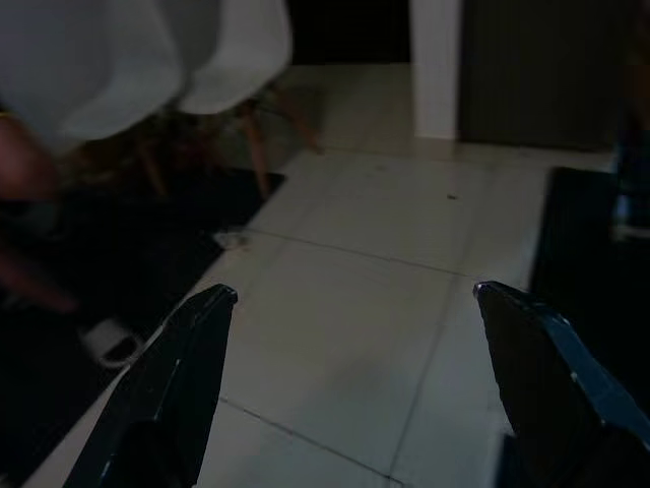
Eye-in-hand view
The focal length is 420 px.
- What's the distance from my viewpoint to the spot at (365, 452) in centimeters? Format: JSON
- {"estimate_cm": 86.3}
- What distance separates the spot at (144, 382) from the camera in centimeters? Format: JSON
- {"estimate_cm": 7.0}
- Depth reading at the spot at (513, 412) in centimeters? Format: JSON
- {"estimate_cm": 9.0}
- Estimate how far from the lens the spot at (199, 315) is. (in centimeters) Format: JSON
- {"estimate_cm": 8.7}
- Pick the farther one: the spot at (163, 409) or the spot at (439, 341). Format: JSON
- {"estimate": "spot at (439, 341)"}
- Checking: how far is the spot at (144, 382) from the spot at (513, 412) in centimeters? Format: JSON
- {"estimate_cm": 7.5}
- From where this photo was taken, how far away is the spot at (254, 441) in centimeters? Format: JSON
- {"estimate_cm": 91.0}
